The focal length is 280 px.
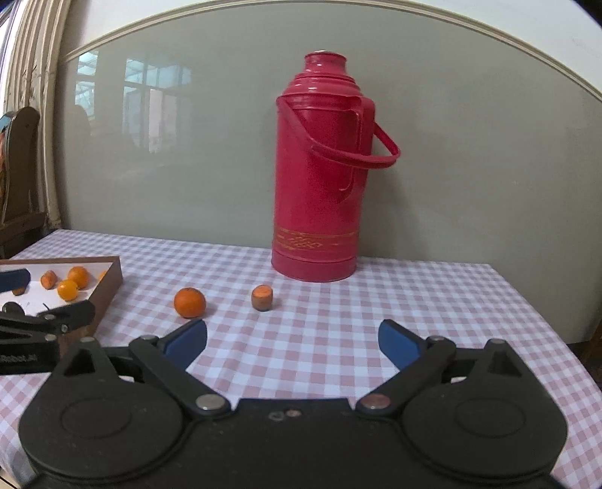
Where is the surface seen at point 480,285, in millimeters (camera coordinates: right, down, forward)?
(348, 57, 443)

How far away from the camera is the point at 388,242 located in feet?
1.837

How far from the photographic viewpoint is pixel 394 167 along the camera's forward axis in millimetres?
505

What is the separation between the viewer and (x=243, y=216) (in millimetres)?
585

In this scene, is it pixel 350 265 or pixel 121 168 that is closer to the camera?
pixel 350 265

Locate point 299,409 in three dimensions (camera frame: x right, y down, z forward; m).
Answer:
(0.001, 0.034, 0.055)

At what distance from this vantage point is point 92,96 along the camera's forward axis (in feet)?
1.698

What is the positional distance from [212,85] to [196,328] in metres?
0.551

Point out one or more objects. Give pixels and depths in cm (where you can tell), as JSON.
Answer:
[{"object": "small fruit", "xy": [262, 296], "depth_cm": 35.6}, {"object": "dark wooden chair", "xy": [19, 181]}]

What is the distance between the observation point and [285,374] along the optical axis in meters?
0.265

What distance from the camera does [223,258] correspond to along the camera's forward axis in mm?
511

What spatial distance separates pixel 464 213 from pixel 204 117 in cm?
58.1

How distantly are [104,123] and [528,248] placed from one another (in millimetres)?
1110

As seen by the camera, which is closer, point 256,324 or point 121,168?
point 256,324

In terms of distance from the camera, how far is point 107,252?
19.91 inches

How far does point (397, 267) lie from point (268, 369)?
340mm

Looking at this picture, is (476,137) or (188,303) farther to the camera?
(476,137)

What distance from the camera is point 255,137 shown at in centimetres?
52.2
